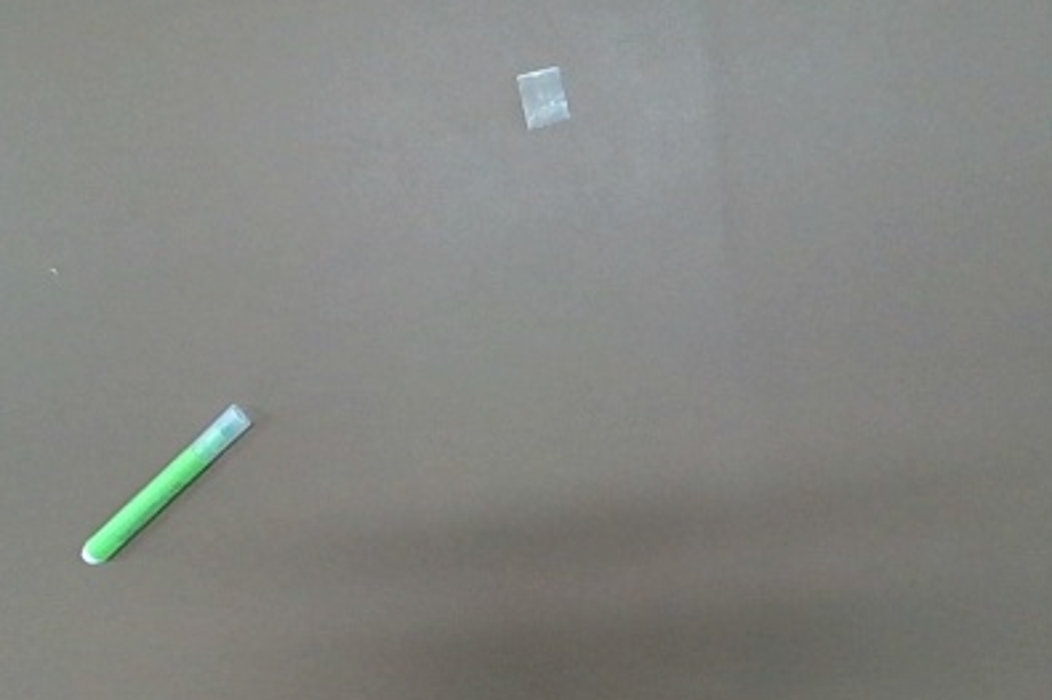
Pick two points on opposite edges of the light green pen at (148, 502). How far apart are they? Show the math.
True size ~ 13.2 cm
Edges: (87, 560), (245, 412)
Size in the image = sqrt((245 - 87)**2 + (560 - 412)**2) = 216 px
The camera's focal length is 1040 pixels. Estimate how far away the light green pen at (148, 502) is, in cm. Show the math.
Distance = focal length * true size / size in the image = 1040 * 13.2 / 216 = 63.6 cm
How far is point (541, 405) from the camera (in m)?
0.590
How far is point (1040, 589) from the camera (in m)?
0.572
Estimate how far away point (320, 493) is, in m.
0.608
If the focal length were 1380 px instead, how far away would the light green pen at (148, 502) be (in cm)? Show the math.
Distance = focal length * true size / size in the image = 1380 * 13.2 / 216 = 84.3 cm
